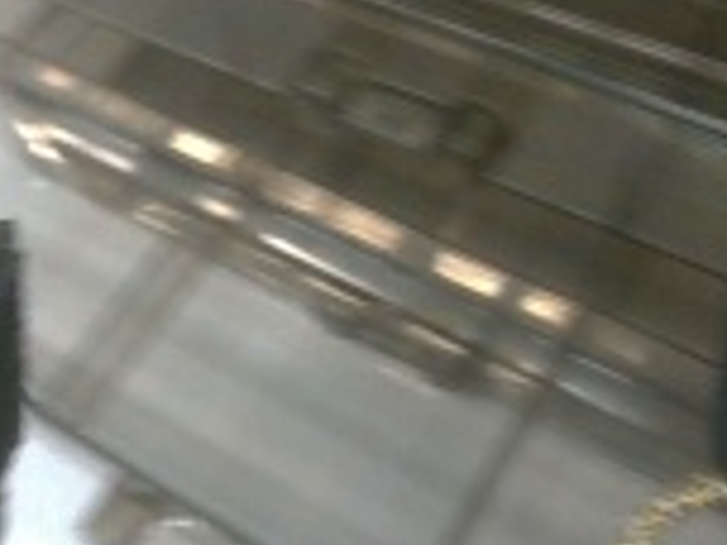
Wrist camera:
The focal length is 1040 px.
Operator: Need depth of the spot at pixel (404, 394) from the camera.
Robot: 0.233 meters
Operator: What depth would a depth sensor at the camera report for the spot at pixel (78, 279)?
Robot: 0.252 meters
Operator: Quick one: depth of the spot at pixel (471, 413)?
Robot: 0.230 meters
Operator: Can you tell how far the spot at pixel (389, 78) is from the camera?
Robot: 0.166 meters
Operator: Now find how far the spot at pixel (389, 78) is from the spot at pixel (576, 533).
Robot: 0.103 meters
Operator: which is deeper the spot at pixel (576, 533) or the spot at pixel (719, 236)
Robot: the spot at pixel (576, 533)
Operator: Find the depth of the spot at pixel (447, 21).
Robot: 0.152 meters
